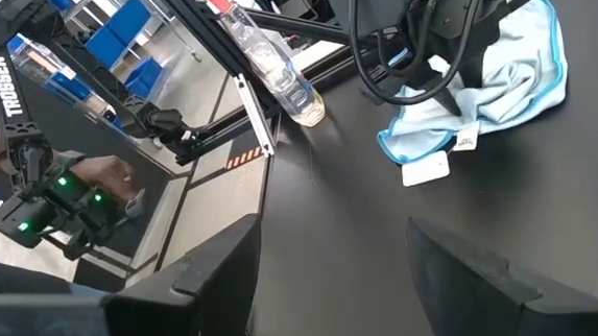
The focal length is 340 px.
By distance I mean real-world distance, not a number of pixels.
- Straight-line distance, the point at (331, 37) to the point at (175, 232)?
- Approximately 84.6 inches.
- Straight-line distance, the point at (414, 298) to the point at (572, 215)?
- Approximately 5.7 inches.
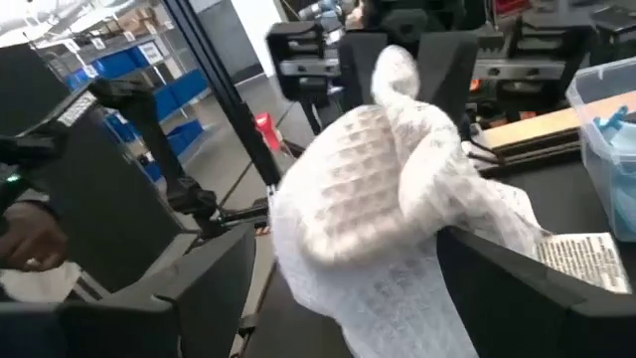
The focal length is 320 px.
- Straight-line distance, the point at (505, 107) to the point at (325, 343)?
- Approximately 15.5 inches.
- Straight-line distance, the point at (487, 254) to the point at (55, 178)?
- Approximately 107.1 inches.
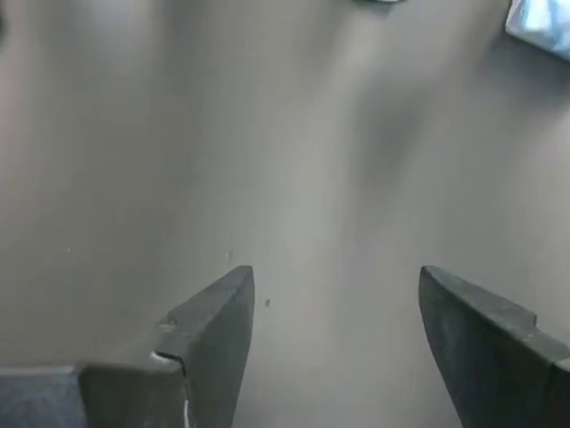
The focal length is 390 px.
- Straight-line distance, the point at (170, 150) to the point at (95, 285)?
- Approximately 4.8 inches.
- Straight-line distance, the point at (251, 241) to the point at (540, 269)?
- Approximately 10.3 inches.
